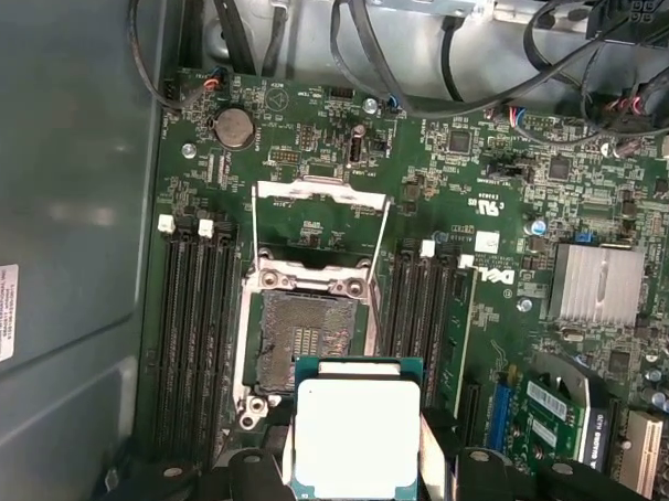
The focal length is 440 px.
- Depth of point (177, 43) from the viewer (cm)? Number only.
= 24.6
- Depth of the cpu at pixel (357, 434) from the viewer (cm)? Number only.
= 14.3
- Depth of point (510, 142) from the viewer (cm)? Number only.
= 24.6
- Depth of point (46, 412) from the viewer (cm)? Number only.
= 16.5
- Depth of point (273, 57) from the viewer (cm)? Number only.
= 25.1
